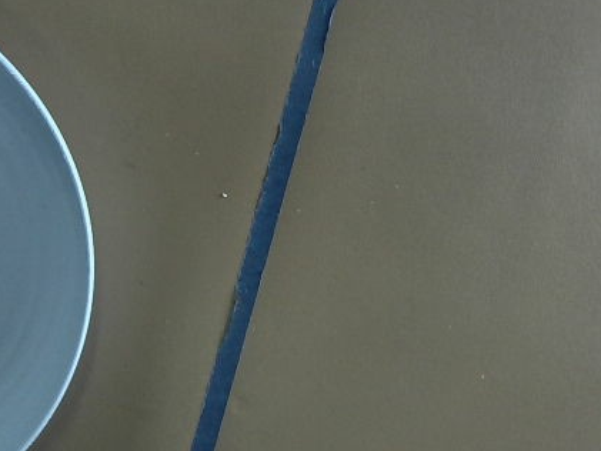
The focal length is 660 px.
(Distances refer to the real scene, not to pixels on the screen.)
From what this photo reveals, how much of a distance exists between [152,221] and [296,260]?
0.211ft

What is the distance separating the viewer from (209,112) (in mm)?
275

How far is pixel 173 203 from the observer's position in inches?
11.04

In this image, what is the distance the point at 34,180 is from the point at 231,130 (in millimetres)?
84

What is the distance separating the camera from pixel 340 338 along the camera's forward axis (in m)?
0.294

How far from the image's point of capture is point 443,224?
28.9 centimetres

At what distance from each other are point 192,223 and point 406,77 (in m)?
0.110

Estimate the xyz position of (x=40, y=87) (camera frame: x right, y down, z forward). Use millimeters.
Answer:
(-110, -58, 270)

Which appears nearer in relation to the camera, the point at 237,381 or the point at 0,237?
the point at 0,237

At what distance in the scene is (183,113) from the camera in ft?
0.901

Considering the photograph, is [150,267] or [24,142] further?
[150,267]

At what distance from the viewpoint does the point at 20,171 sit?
265 millimetres

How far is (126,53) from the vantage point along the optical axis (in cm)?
26.9

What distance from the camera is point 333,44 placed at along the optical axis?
27.4 cm

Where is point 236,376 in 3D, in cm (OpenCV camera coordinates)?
(-2.8, 6.6, 29.3)

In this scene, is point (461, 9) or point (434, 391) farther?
point (434, 391)

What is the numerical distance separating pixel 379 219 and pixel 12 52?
0.562 ft

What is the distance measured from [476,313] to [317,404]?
80 mm

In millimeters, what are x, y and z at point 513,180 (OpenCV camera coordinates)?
(90, -19, 287)

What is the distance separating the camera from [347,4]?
27.2cm

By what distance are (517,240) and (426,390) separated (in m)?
0.076
